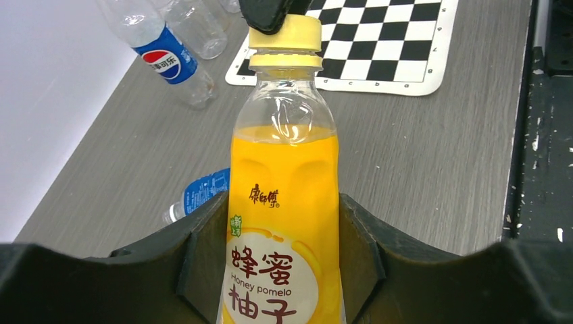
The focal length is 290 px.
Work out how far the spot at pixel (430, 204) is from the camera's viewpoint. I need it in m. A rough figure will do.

0.31 m

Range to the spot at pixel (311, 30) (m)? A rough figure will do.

0.11 m

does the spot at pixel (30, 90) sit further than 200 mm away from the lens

yes

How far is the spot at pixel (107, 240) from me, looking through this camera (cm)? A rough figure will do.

44 cm

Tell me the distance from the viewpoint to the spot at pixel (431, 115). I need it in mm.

351 mm

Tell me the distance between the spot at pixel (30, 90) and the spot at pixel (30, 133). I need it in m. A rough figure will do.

0.08 m

